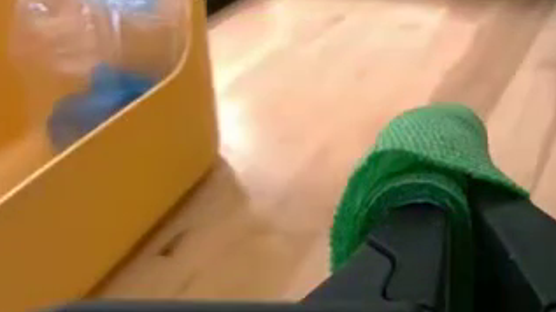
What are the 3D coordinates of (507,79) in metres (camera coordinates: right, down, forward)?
(0.158, -0.052, 0.369)

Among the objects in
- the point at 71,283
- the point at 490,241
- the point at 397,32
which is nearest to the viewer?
the point at 490,241

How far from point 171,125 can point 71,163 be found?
6.2cm

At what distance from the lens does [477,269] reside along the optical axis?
81mm

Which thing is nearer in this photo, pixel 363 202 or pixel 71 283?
pixel 363 202

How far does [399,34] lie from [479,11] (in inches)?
3.16

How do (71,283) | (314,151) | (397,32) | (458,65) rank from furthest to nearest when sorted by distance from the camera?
(397,32), (458,65), (314,151), (71,283)

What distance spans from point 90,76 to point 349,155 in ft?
0.52

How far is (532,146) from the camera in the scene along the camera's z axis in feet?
1.00

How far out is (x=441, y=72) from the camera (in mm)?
398

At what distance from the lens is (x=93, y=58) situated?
35.1 centimetres

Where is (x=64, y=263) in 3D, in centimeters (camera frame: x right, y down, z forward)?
(-8.6, 4.4, 26.3)

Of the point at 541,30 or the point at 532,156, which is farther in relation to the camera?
the point at 541,30

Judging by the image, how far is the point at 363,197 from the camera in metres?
0.10

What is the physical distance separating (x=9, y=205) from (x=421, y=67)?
0.28 m

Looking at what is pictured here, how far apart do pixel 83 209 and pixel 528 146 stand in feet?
0.75

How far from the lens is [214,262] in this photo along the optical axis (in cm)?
29.4

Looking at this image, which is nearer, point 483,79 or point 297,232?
point 297,232

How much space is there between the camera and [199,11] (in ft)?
1.00

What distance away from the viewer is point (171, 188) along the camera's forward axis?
31.5 cm

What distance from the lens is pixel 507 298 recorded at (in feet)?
0.22

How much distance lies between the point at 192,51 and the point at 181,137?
1.78 inches

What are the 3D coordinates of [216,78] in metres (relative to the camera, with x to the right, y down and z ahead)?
(-0.046, -0.062, 0.462)
